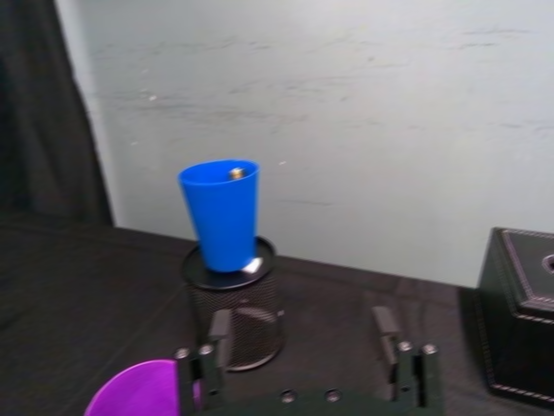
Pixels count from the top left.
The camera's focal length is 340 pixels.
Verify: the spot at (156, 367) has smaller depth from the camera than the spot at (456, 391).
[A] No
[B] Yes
B
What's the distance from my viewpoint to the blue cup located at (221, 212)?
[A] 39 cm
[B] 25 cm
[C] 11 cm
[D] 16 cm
B
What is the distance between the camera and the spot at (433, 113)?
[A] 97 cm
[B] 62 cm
B
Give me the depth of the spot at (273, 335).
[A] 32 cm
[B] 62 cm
A
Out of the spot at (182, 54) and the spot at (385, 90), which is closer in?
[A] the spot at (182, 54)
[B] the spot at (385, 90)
B
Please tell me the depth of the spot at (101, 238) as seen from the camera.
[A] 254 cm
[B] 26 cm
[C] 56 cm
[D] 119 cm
C
